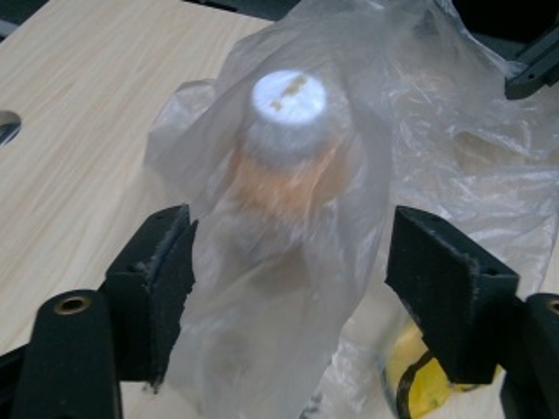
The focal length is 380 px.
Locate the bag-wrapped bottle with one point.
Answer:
[285,157]

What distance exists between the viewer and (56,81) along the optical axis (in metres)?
0.381

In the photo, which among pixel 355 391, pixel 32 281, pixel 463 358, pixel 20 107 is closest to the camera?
pixel 463 358

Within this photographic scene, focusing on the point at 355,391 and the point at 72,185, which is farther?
the point at 72,185

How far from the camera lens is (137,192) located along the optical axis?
12.40 inches

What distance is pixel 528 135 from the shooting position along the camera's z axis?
317 mm

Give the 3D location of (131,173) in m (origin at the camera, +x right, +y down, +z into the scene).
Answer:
(-0.130, -0.031, 0.326)

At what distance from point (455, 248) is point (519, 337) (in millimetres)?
19

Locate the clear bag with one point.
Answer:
(432, 123)

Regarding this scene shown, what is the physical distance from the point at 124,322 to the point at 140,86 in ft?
1.194

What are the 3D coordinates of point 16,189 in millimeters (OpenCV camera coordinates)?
(-227, -17, 313)

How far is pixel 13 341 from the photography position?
25.1 cm

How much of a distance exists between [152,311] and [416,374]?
195mm

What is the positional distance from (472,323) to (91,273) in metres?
0.273

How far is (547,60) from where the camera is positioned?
9.34 inches

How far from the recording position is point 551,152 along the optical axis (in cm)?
31.2

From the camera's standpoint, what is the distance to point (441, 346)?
8.1 centimetres

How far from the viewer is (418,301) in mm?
90

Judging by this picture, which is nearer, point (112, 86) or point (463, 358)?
point (463, 358)
